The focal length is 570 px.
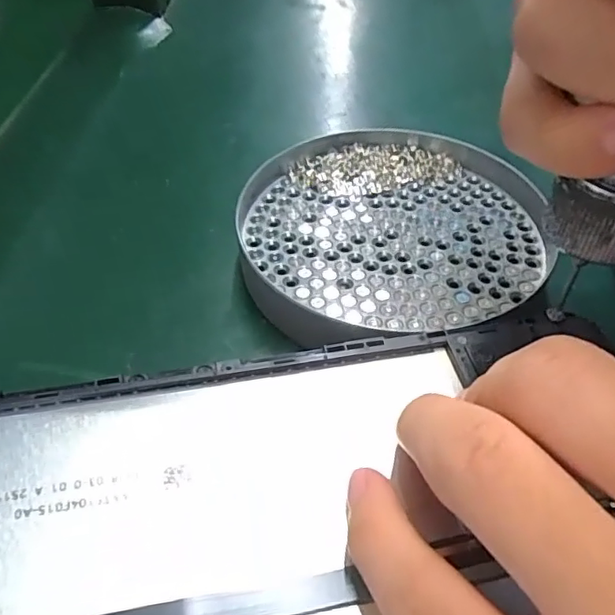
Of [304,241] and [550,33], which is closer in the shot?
[550,33]

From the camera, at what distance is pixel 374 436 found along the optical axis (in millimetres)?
146

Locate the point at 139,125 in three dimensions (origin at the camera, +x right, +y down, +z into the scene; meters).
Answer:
(-0.084, -0.091, 0.284)

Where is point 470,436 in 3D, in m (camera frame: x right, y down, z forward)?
(0.028, 0.022, 0.098)

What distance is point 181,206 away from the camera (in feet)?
0.80

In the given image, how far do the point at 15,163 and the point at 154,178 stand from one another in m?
0.07

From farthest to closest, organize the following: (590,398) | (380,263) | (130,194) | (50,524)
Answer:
(130,194)
(380,263)
(50,524)
(590,398)

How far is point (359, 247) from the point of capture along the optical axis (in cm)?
20.9

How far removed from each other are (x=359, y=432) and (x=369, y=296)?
0.06 meters

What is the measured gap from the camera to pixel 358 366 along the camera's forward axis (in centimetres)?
15.9

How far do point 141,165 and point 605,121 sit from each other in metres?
0.21

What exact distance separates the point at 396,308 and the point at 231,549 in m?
0.10

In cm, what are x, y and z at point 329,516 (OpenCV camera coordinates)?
(0.5, 4.8, 13.1)

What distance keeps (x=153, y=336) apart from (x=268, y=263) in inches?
1.86

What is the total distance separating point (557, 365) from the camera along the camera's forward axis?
97mm

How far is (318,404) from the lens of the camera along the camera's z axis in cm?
15.2

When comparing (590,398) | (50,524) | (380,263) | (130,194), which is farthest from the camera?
(130,194)

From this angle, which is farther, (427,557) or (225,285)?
(225,285)

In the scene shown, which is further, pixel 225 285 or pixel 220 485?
pixel 225 285

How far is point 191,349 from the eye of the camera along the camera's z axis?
0.629 ft

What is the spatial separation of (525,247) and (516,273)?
0.62 inches

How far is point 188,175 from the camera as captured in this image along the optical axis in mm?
259

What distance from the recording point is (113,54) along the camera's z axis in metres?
0.33
